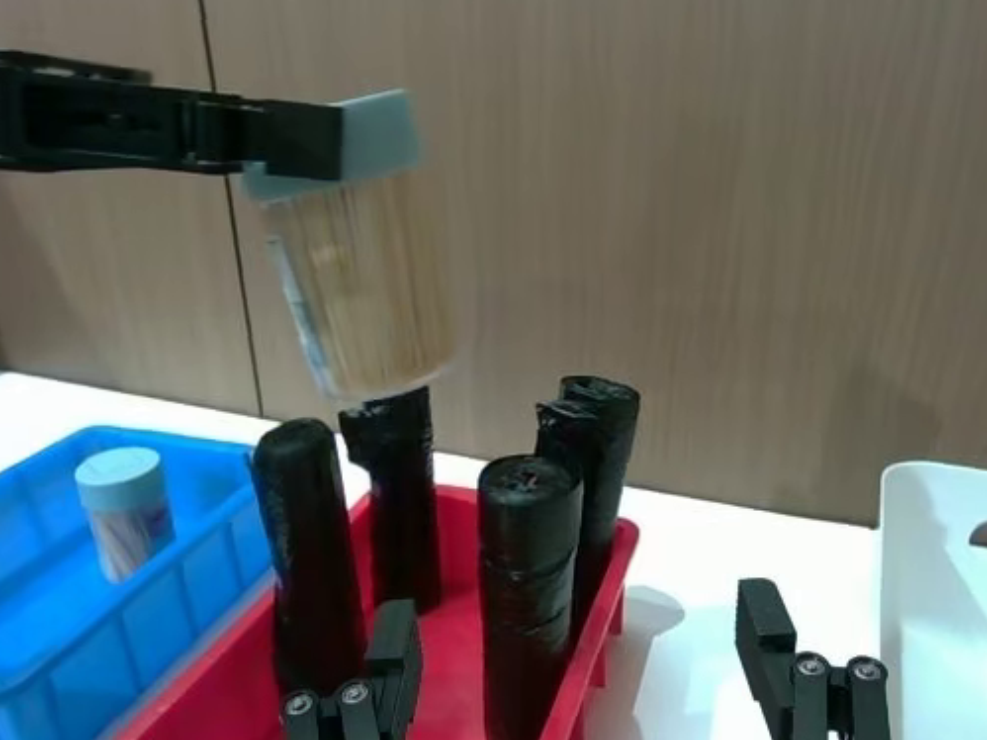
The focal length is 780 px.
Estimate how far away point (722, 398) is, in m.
0.61
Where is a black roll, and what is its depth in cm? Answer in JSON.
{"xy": [319, 634], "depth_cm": 38.9}
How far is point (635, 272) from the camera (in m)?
0.59
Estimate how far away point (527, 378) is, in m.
0.66
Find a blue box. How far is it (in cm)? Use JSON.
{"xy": [12, 693], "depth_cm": 34.4}
